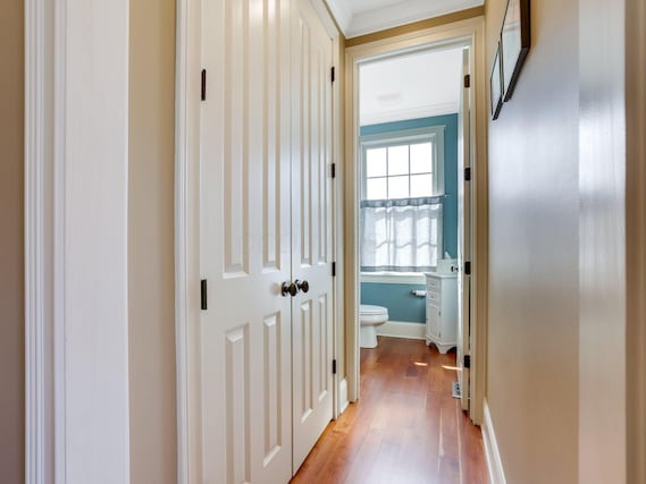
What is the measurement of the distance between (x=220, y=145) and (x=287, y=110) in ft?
1.87

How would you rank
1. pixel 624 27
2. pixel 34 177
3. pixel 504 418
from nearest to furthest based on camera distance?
1. pixel 624 27
2. pixel 34 177
3. pixel 504 418

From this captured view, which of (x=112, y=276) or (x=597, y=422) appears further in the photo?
(x=112, y=276)

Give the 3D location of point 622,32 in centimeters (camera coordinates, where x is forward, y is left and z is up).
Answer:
(33, -27, 19)

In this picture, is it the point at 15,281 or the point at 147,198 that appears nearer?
the point at 15,281

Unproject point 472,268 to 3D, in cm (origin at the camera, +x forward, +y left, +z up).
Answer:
(214, -91, -16)

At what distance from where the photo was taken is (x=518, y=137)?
118cm

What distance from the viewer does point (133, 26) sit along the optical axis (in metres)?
0.78

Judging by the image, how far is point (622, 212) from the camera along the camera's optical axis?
0.34m

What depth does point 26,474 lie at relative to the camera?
60 centimetres

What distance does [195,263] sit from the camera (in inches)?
37.8

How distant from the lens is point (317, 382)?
189cm

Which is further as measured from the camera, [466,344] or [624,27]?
[466,344]

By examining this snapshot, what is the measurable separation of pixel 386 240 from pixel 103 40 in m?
3.83

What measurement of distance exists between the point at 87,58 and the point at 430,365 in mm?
3208

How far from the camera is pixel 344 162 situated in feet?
7.65

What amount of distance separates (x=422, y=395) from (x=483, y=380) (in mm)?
541

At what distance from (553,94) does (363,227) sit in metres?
3.60

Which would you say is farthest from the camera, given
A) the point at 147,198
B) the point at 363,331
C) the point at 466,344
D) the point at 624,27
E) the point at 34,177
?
the point at 363,331

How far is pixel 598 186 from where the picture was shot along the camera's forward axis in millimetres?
390

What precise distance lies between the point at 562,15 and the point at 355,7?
186 cm

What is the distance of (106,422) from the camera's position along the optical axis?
2.23ft

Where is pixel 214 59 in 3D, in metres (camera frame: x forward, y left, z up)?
(1.04, 0.33, 0.56)
